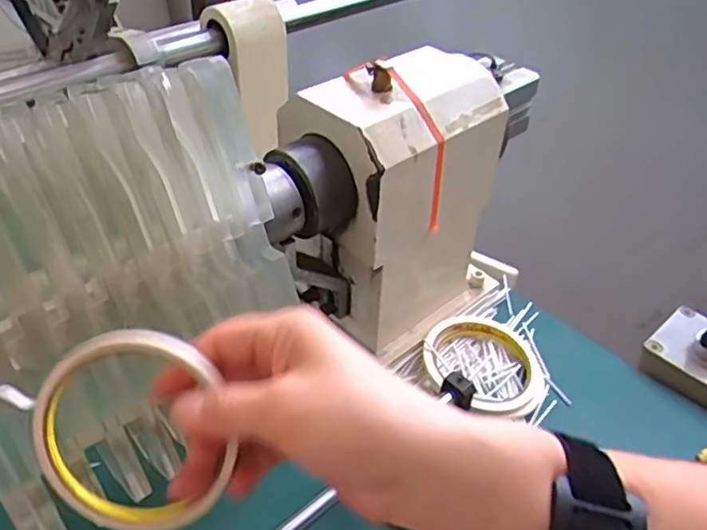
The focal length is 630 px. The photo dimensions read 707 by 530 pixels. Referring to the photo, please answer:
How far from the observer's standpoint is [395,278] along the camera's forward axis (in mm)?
588

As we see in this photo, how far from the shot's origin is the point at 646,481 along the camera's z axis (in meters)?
0.239

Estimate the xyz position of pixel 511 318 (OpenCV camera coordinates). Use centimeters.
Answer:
(13.9, 4.7, 55.4)

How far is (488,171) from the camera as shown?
1.571 feet

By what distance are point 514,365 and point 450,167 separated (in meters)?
0.168

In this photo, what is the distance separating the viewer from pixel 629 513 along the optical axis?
0.751 feet

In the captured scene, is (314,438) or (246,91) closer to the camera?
(314,438)

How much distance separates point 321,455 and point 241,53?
363mm

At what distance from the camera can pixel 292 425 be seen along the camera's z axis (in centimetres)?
22.8

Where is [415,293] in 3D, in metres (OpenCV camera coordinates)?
(0.057, 0.026, 0.578)

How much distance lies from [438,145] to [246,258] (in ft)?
0.490

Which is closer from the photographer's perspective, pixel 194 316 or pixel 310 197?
pixel 194 316

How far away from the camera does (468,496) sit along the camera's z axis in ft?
0.734

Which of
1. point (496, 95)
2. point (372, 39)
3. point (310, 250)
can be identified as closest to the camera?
point (496, 95)

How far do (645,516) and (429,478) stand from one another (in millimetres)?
81

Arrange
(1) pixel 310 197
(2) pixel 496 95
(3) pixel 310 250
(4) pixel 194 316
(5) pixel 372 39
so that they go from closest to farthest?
(4) pixel 194 316, (1) pixel 310 197, (2) pixel 496 95, (3) pixel 310 250, (5) pixel 372 39

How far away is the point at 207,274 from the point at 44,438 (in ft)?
0.363

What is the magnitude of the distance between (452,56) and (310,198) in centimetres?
16.5

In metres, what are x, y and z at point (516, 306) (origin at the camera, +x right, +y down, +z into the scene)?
(0.148, 0.037, 0.572)

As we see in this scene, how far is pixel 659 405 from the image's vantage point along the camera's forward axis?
1.705ft

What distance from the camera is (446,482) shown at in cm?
22.3

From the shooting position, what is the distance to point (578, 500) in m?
0.227

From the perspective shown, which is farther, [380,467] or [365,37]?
[365,37]
